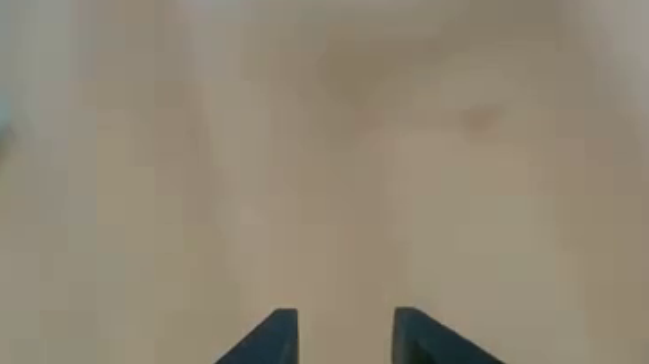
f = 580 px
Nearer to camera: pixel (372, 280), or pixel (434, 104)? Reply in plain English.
Out of pixel (372, 280) and pixel (434, 104), closest to the camera is pixel (372, 280).
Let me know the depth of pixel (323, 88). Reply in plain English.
Along the camera's viewing axis, pixel (323, 88) is 21.0 cm out.
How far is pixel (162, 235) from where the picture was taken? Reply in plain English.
Pixel (162, 235) is at a depth of 18.2 cm.
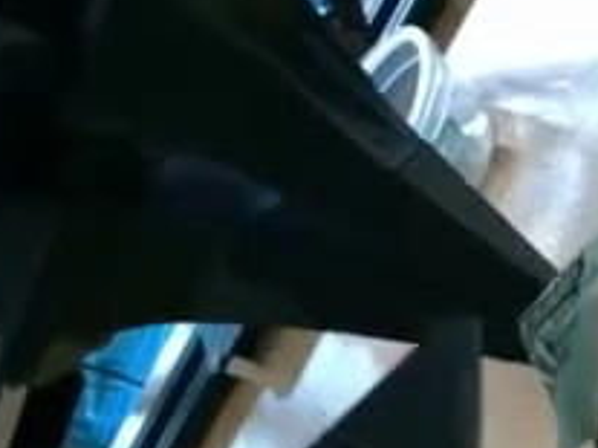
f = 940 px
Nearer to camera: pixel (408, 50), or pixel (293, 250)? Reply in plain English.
Out of pixel (408, 50) and pixel (293, 250), closest to the camera is pixel (293, 250).
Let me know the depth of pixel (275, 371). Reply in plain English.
Along the camera's viewing axis, pixel (275, 371) is 56.7 cm out.
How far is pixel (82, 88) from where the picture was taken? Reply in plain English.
Pixel (82, 88) is at a depth of 13.4 cm.
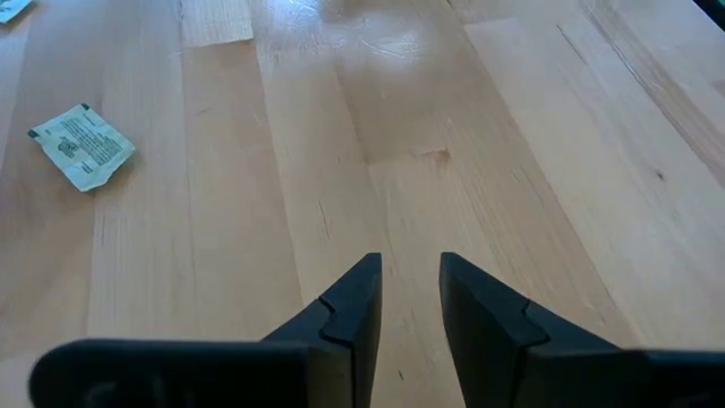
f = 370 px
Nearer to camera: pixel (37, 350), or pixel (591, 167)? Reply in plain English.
Out of pixel (37, 350) and pixel (591, 167), closest to the camera is pixel (37, 350).
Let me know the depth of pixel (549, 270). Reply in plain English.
Along the camera's viewing axis, pixel (549, 270) is 17.9 cm out.
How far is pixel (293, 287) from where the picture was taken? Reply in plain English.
Pixel (293, 287) is at a depth of 17.1 cm.
